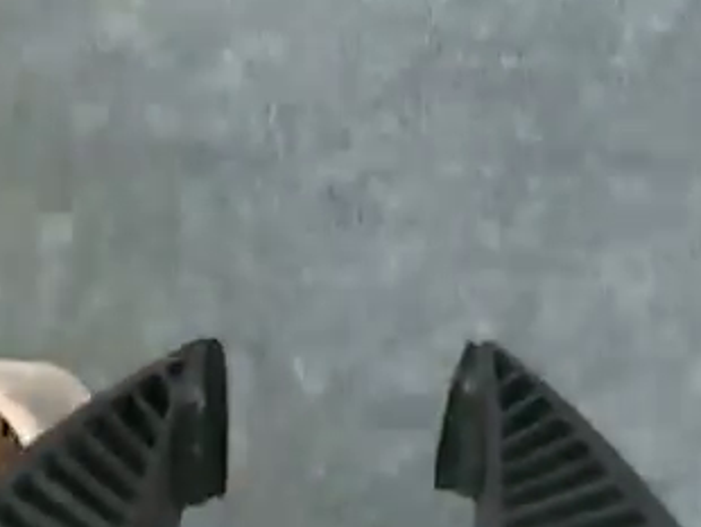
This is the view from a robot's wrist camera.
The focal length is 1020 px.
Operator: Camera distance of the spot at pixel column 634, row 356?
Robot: 347 mm
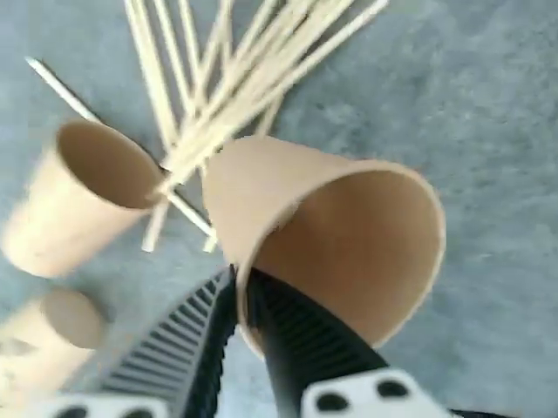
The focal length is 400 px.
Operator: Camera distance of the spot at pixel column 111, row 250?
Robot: 275 mm
